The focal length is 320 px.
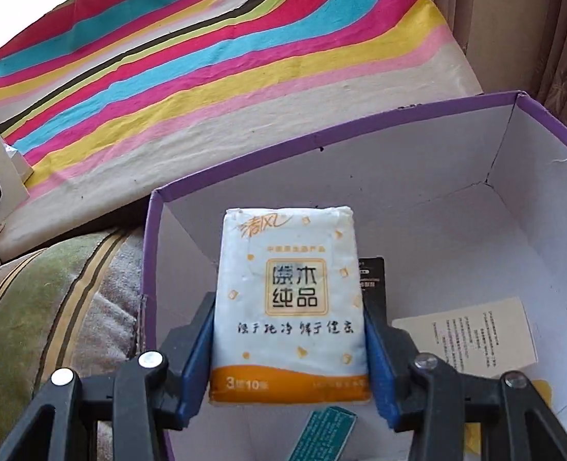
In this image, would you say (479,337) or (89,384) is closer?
(89,384)

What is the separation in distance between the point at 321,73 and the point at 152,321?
0.750 feet

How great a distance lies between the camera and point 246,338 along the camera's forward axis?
0.309 ft

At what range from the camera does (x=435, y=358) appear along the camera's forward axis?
7.4 cm

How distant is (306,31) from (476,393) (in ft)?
1.201

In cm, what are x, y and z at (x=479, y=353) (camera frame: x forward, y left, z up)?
(15.3, -11.7, -7.6)

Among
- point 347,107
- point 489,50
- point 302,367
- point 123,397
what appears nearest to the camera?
point 123,397

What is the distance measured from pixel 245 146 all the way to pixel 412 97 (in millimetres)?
130

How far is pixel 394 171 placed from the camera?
0.761ft

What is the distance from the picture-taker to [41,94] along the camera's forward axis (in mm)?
433

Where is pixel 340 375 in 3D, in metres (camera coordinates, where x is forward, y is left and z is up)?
(0.088, -0.017, -0.044)

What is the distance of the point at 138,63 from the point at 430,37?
364 millimetres

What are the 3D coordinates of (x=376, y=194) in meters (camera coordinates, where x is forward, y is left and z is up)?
(0.249, -0.076, 0.029)

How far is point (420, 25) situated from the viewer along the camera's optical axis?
23.8 cm

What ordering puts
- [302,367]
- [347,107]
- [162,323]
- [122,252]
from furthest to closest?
[347,107] > [122,252] > [162,323] > [302,367]

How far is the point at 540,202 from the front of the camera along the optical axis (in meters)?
0.207

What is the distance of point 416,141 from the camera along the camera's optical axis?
0.691 feet

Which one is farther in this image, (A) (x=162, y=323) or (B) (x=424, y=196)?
(B) (x=424, y=196)

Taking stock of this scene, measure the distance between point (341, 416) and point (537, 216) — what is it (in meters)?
0.233

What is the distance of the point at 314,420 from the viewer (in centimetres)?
17.5

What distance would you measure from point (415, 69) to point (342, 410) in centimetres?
27.1

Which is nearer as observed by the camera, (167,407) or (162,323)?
(167,407)

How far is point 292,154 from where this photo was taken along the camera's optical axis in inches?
7.72
